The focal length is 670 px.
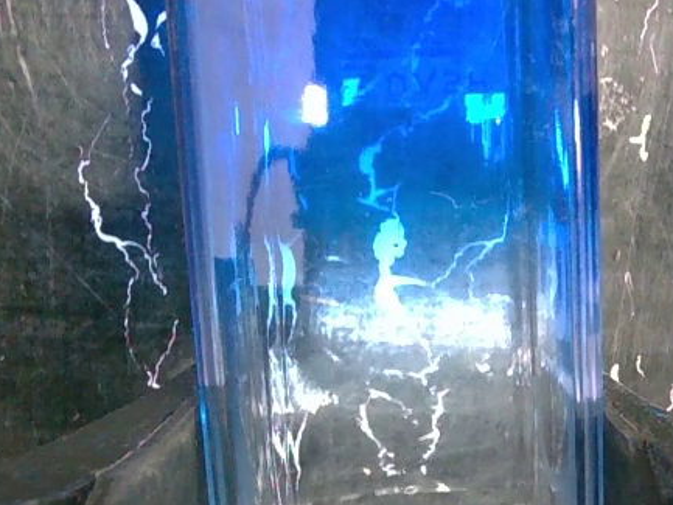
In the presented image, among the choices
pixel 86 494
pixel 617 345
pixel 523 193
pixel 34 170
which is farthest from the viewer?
pixel 617 345

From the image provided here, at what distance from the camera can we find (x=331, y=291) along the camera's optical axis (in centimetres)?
9.5

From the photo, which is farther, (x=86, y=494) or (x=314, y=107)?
(x=314, y=107)

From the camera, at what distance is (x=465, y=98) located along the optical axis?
0.309ft

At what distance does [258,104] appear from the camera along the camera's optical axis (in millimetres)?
94

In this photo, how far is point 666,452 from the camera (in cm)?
8.0

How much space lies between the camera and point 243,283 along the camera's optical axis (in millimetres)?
95

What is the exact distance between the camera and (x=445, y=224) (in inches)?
3.70

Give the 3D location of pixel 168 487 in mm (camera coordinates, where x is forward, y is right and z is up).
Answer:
(91, -22, -31)

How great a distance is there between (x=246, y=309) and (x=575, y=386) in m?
0.050

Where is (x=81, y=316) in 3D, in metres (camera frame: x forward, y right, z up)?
(0.196, -0.070, -0.018)

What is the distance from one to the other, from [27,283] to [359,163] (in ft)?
0.430

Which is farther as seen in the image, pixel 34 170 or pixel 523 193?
pixel 34 170

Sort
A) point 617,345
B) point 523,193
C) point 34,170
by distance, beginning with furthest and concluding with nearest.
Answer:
point 617,345, point 34,170, point 523,193

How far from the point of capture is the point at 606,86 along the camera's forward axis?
0.752 ft

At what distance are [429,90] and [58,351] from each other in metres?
0.145

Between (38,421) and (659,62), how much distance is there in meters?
0.235

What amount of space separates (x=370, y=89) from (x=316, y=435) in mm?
50

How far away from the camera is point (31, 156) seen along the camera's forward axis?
0.187 metres

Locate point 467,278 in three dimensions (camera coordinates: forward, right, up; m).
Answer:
(0.094, 0.019, -0.004)

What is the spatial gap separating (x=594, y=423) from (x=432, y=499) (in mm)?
28

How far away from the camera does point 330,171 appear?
0.309 ft

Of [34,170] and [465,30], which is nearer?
[465,30]
